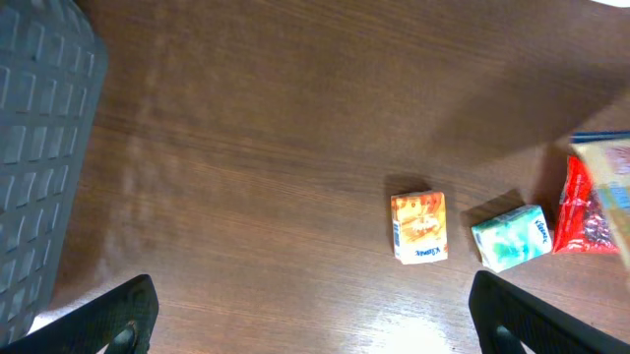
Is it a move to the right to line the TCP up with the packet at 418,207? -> Yes
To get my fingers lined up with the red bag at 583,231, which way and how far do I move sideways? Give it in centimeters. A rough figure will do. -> 30 cm to the right
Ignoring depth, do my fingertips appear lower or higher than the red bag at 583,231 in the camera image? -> Lower
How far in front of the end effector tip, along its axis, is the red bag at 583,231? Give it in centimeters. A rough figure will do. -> 22 cm
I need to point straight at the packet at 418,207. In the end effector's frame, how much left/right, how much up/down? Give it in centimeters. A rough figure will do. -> 11 cm to the right, 11 cm down
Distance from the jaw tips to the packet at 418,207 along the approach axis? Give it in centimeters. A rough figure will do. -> 23 cm
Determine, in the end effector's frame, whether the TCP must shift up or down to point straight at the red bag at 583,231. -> Down
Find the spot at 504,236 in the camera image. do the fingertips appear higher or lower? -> Lower
